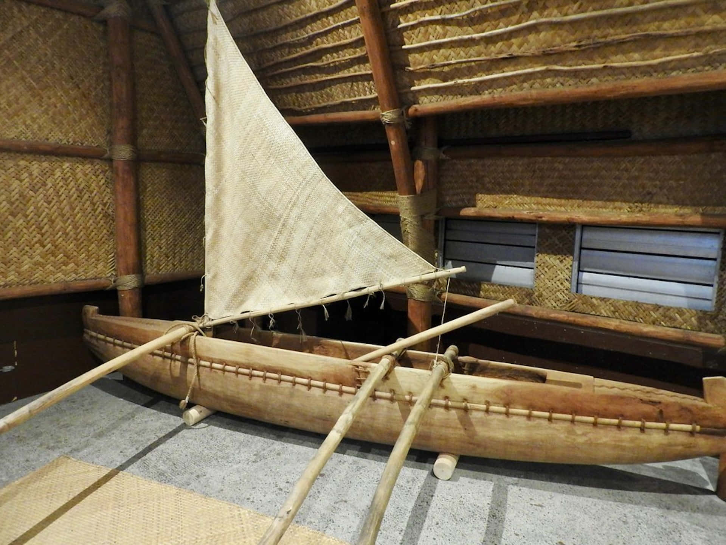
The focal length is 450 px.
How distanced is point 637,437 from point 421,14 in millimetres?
2331

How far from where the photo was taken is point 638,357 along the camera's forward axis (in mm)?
2672

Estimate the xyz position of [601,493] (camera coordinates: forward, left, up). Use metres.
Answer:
(2.15, -1.13, -1.05)

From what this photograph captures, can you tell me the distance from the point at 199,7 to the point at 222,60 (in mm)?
952

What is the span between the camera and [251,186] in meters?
2.48

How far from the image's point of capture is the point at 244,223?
2527mm

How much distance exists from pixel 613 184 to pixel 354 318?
212 centimetres

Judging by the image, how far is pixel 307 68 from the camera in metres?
2.96

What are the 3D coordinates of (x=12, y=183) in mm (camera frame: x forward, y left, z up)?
(2912, 2248, 571)

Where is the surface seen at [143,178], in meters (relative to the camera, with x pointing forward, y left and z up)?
(3.45, 1.67, 0.71)

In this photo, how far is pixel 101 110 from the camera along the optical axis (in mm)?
3227

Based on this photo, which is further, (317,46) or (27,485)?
(317,46)

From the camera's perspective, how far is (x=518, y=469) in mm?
2324

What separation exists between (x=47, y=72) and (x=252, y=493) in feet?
9.68

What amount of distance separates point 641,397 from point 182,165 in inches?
137

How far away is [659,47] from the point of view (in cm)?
204

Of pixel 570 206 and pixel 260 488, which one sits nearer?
pixel 260 488

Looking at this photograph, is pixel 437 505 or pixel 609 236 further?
pixel 609 236

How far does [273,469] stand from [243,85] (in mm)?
2043

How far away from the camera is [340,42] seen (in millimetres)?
2705

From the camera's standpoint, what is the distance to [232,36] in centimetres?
303
